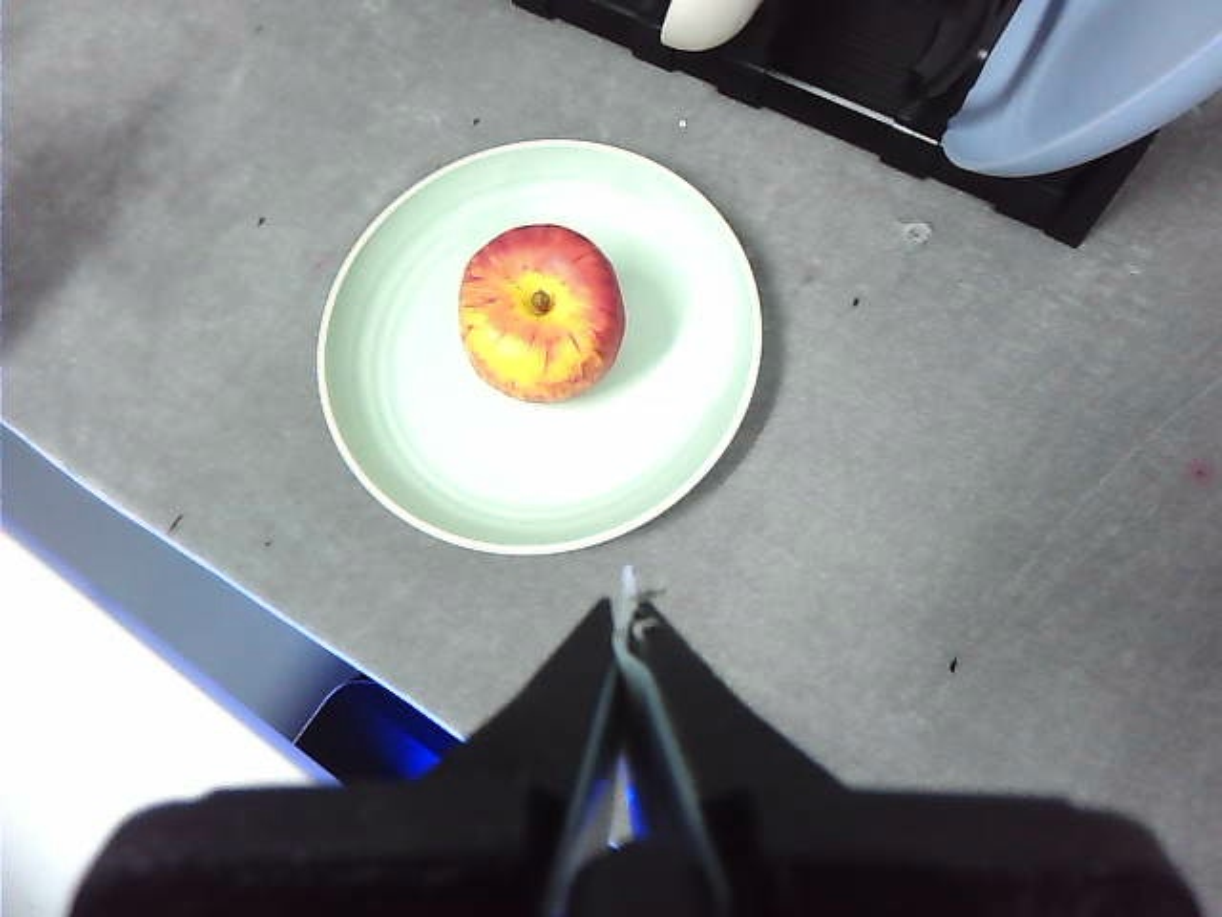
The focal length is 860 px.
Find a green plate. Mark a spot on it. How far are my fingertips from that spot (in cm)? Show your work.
Where the fingertips would meet: at (625, 622), depth ≈ 13.4 cm
Green plate: at (461, 461), depth ≈ 39.2 cm
Ahead = object depth − fingertip depth = 39.2 − 13.4 = 25.8 cm
Right of the fingertips ≈ -7.5 cm
Down from the fingertips ≈ -2.3 cm
Total distance = √(ahead² + right² + down²) = √(25.8² + (-7.5)² + (-2.3)²) = 27.0 cm
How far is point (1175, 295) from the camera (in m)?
0.384
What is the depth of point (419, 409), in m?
0.401
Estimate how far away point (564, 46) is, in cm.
46.0
